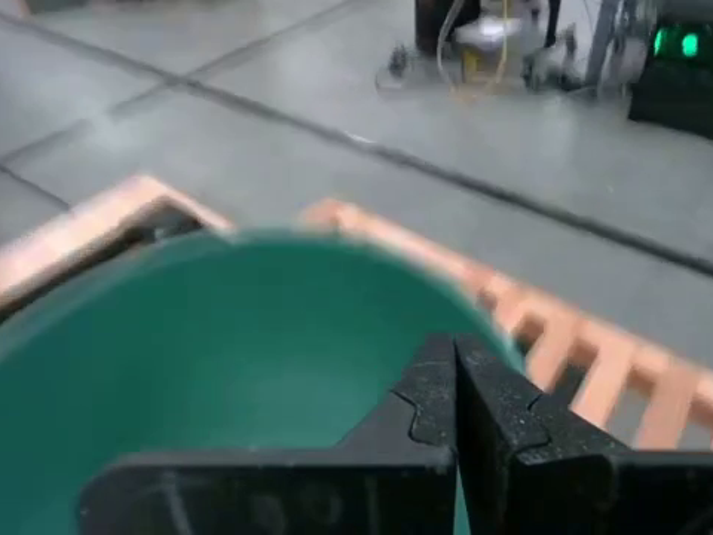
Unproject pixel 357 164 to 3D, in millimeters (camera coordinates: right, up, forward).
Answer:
(9, 461, 2163)

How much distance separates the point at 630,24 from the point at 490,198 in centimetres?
122.3

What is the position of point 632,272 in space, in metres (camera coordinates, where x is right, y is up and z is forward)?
(0.939, -0.018, 1.548)

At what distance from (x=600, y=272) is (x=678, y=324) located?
0.943 ft

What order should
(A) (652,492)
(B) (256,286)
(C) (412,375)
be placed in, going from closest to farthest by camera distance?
(A) (652,492), (C) (412,375), (B) (256,286)

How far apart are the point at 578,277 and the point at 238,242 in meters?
1.60

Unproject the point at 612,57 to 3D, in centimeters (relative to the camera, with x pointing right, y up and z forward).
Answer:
(135.5, 111.4, 240.6)

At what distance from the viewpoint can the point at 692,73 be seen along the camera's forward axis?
1.92 metres

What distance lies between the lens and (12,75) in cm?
312.6

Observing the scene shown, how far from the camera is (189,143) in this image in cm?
240.4

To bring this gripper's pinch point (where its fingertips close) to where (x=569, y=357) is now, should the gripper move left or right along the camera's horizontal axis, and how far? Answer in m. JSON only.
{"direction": "right", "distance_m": 0.081}

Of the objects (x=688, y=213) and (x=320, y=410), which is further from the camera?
(x=688, y=213)

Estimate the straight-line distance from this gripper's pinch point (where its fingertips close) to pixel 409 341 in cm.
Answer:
6.3

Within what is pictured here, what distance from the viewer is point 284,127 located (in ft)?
8.03

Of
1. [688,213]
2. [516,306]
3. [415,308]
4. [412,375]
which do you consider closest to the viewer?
[412,375]

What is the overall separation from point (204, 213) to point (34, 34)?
157.95 inches

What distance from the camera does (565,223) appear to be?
1752 mm

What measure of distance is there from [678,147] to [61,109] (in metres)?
3.15

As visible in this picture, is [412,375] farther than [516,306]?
No

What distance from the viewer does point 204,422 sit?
19.5 centimetres

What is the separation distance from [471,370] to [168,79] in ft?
10.72

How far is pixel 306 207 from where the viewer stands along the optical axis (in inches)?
78.00

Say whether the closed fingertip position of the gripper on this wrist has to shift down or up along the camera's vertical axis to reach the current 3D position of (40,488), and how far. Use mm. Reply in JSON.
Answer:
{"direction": "down", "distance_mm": 53}

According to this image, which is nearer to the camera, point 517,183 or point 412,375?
point 412,375

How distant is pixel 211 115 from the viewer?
259.2 centimetres

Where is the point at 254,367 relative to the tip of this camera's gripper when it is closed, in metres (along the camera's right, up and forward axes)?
(-0.062, -0.021, 0.091)

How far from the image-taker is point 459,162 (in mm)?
2102
